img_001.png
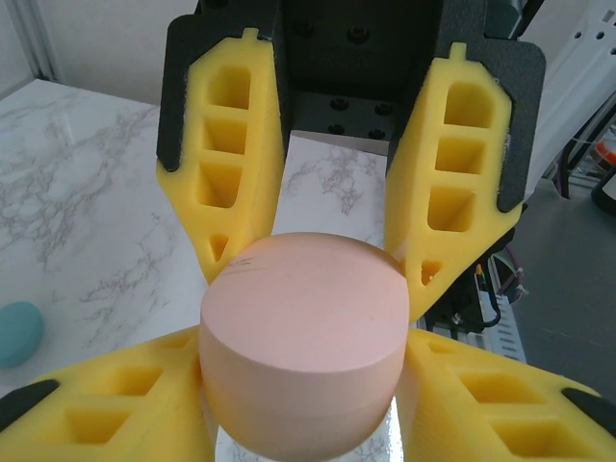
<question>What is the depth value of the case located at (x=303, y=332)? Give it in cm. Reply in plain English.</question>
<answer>6.6 centimeters, roughly.</answer>
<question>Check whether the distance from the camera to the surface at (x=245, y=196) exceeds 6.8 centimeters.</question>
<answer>yes</answer>
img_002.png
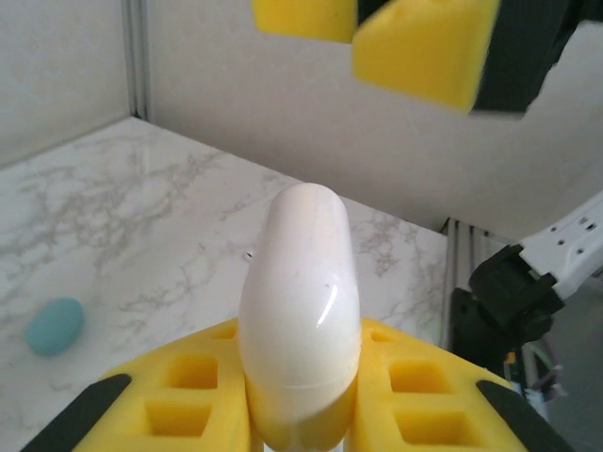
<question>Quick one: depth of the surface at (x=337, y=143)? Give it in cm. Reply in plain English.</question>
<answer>75.6 centimeters or so.</answer>
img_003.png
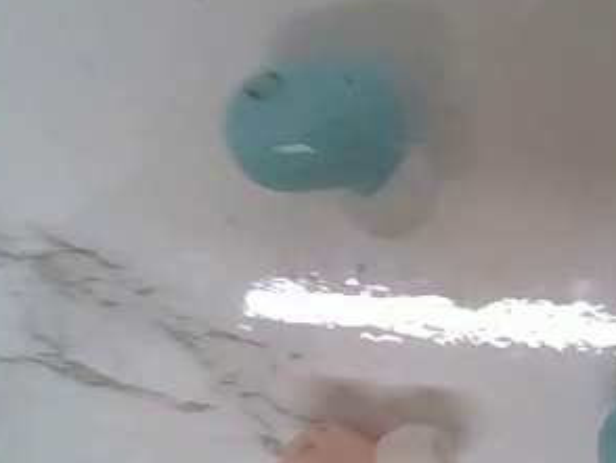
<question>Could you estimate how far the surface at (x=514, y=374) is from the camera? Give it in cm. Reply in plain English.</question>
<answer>Around 11.2 centimeters.</answer>
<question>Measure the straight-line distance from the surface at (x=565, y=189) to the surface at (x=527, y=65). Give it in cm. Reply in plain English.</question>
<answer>Estimated: 1.6 centimeters.</answer>
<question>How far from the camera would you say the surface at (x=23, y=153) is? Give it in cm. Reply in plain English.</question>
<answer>I'd say 13.3 centimeters.</answer>
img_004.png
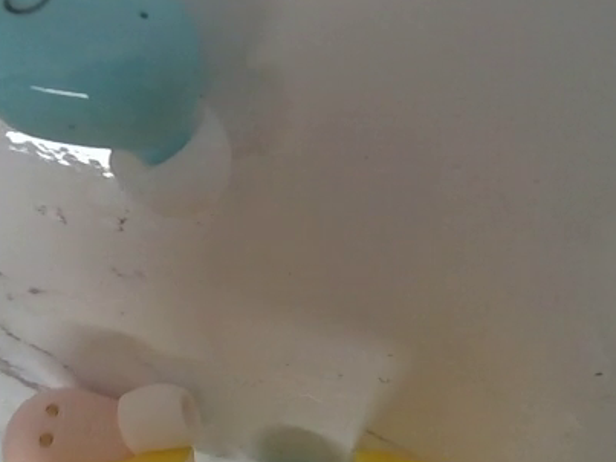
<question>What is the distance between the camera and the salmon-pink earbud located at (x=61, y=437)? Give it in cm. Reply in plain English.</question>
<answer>Depth: 8.4 centimeters.</answer>
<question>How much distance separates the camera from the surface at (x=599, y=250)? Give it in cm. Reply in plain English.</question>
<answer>6.5 centimeters from the camera.</answer>
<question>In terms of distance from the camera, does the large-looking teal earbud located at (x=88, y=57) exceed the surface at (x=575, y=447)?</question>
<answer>no</answer>
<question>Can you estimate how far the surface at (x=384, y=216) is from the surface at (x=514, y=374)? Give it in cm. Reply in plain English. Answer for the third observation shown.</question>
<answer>Estimated: 2.9 centimeters.</answer>
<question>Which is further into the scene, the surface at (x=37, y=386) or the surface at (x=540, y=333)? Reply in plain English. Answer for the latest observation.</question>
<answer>That's the surface at (x=37, y=386).</answer>
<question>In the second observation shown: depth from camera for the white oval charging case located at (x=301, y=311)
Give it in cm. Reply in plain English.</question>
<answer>Approximately 5.5 centimeters.</answer>
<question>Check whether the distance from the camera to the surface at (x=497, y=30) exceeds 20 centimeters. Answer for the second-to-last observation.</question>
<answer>no</answer>
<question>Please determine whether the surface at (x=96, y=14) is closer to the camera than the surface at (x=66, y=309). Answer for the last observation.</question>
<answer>yes</answer>
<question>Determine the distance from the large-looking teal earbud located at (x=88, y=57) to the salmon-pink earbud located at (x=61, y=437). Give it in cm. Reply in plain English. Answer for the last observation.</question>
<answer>I get 6.0 centimeters.</answer>
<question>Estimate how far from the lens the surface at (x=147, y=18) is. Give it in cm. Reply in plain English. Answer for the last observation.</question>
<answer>Looks like 5.0 centimeters.</answer>
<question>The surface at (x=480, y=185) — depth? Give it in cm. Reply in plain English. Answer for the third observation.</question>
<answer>Around 10.3 centimeters.</answer>
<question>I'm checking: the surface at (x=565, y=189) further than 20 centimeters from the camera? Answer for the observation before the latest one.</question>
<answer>no</answer>
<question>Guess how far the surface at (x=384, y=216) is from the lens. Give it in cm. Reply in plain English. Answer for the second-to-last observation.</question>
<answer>The surface at (x=384, y=216) sits about 11.1 centimeters away.</answer>
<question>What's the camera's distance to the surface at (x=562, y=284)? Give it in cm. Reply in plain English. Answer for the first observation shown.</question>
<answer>About 53.7 centimeters.</answer>
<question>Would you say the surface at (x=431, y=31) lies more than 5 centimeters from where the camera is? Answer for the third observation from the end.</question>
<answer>yes</answer>
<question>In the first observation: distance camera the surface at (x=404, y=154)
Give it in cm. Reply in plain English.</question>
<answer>About 10.6 centimeters.</answer>
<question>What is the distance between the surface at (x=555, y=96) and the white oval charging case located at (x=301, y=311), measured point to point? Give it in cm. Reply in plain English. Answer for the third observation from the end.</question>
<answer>Looks like 70.0 centimeters.</answer>
